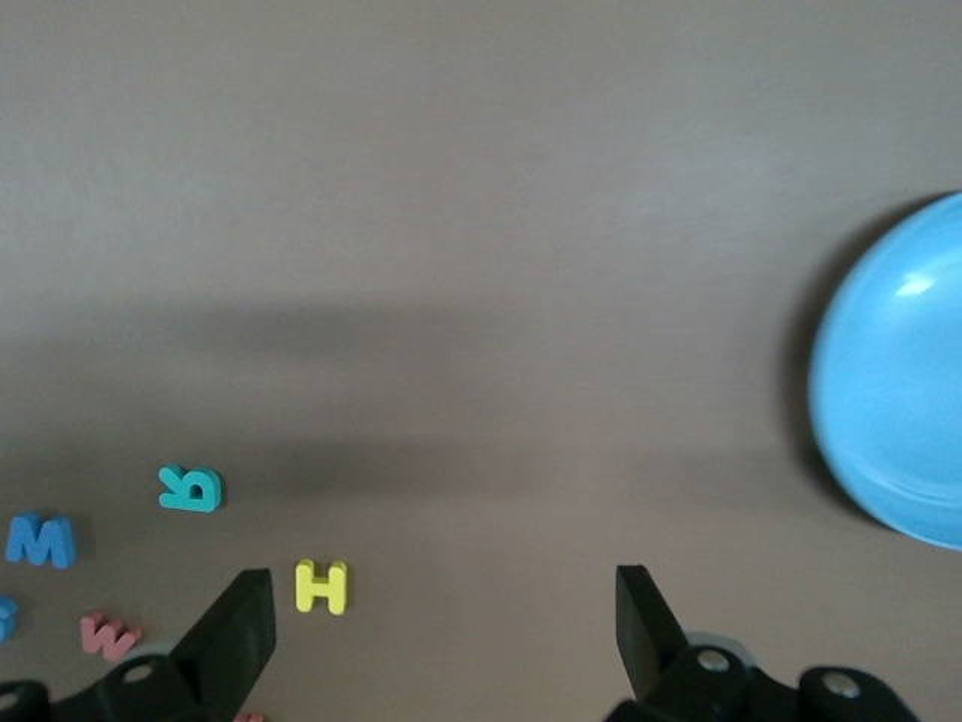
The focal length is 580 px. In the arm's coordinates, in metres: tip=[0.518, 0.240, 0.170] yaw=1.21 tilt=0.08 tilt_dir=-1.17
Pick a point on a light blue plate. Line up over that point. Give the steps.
Light blue plate: at (887, 357)
Where the gripper would land: (480, 415)
Offset right in the picture ≈ 0.225 m
Offset up in the picture ≈ 0.033 m
Picture right, in the arm's axes = (cos(yaw), sin(yaw)) = (cos(1.21), sin(1.21)) = (0.353, 0.936)
Picture up, in the arm's axes = (-sin(yaw), cos(yaw)) = (-0.936, 0.353)
Move = offset right × picture right + offset up × picture up = 0.225 × (0.353, 0.936) + 0.033 × (-0.936, 0.353) = (0.049, 0.222) m
Target = tip + move = (0.518, 0.240) + (0.049, 0.222) = (0.567, 0.462) m
Distance to move = √(0.049² + 0.222²) = 0.227 m
Lined up before moving (within 0.02 m)? 0.227 ≥ 0.02, so no
